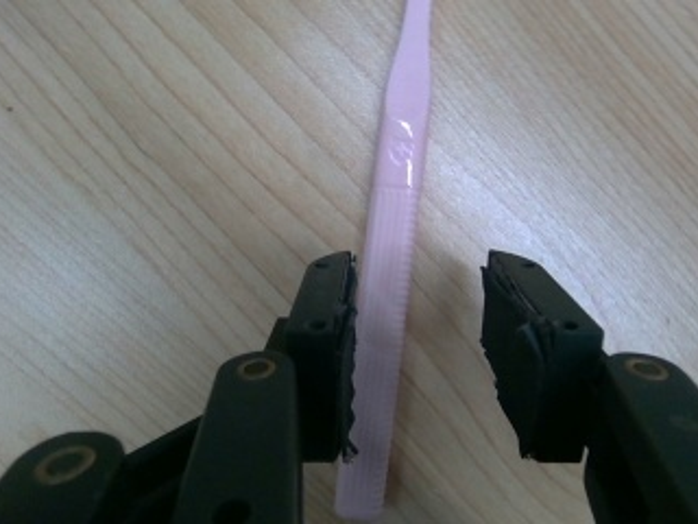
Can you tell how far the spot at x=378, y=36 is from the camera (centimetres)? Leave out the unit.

12.5

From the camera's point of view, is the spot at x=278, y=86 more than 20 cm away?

no

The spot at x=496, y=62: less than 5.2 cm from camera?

no

